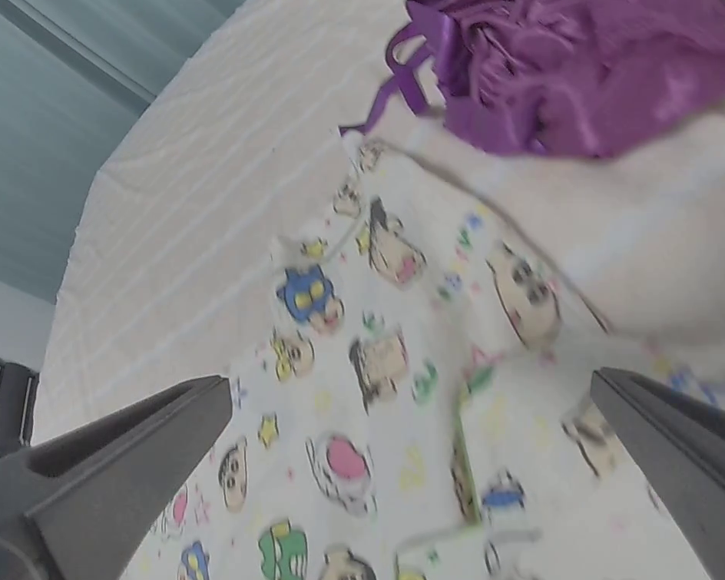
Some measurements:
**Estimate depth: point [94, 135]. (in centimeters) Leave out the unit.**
138.0

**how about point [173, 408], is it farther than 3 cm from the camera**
Yes

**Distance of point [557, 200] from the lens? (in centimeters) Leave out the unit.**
20.2

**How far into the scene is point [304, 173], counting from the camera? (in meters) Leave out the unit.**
0.376

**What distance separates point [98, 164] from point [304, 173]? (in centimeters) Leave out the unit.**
159.8

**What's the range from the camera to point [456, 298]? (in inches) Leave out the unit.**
8.3

